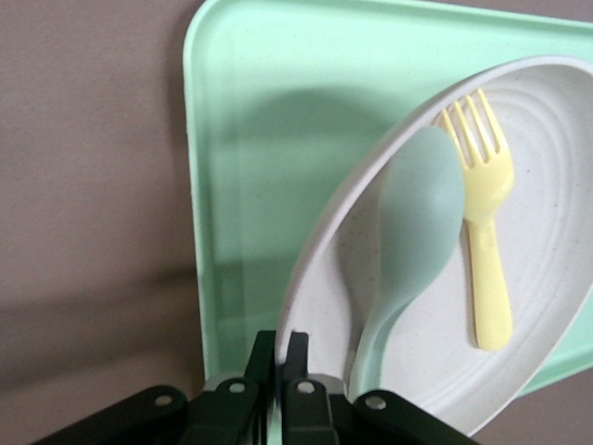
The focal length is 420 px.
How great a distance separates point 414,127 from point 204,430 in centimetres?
9.9

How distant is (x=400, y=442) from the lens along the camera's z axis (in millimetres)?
98

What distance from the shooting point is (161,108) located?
7.08 inches

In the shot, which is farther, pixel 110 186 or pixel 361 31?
pixel 361 31

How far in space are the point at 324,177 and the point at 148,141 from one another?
8.4 centimetres

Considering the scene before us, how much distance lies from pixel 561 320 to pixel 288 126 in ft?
0.569

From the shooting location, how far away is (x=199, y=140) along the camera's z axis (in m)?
0.183

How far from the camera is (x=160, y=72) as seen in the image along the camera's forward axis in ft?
0.578

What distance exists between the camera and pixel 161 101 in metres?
0.179

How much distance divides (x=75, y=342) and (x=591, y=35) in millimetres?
345

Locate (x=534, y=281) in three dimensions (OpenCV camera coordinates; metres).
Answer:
(0.123, 0.030, 0.214)

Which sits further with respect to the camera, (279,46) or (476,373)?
(476,373)

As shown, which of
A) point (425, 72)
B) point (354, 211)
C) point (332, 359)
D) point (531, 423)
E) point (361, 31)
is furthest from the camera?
point (531, 423)

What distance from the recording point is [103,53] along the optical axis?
6.56 inches

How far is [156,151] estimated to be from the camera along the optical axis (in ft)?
0.601

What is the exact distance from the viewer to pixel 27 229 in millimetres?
171

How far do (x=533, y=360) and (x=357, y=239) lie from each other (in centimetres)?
13.8

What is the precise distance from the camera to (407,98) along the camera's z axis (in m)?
0.221

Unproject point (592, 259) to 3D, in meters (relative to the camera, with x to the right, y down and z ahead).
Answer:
(0.149, 0.019, 0.207)

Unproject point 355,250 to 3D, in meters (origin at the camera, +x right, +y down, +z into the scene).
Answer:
(0.022, 0.010, 0.157)

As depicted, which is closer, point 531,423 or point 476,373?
point 476,373

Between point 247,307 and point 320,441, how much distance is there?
12.3 cm

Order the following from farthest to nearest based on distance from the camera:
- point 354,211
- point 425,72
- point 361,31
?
point 425,72, point 361,31, point 354,211
